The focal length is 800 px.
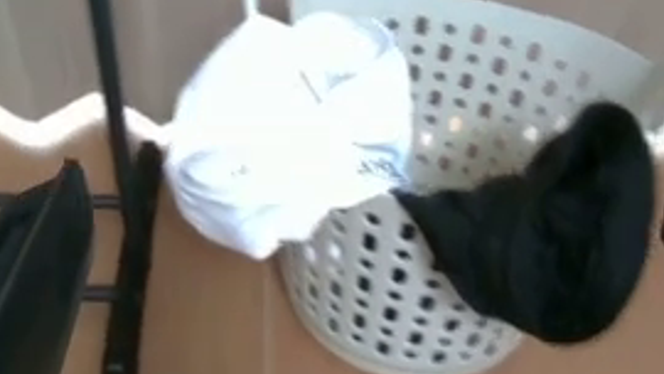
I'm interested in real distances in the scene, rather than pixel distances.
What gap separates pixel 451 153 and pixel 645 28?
0.351m

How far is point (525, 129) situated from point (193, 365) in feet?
1.695

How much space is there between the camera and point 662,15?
119.0cm

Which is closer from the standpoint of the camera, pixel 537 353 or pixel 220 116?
pixel 220 116

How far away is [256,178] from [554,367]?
52.5 cm

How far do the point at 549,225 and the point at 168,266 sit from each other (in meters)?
0.569

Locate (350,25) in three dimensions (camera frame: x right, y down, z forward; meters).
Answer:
(0.016, -0.153, 0.780)

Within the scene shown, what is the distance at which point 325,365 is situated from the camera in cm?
97.9

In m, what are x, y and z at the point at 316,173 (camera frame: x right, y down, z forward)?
(-0.016, -0.011, 0.703)

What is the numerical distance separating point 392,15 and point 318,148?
1.183 ft

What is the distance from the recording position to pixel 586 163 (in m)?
0.719

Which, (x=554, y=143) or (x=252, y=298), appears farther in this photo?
(x=252, y=298)

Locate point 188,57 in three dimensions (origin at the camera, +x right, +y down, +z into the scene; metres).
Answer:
(-0.212, -0.187, 1.187)

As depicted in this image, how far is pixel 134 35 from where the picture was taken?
1.139 meters

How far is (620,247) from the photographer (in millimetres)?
677

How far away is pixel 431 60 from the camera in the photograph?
1.051 m

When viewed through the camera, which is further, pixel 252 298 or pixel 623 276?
pixel 252 298

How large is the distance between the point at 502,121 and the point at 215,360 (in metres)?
0.483

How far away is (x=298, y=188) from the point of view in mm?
696

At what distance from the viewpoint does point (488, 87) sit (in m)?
1.060

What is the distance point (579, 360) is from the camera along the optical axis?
1020 millimetres
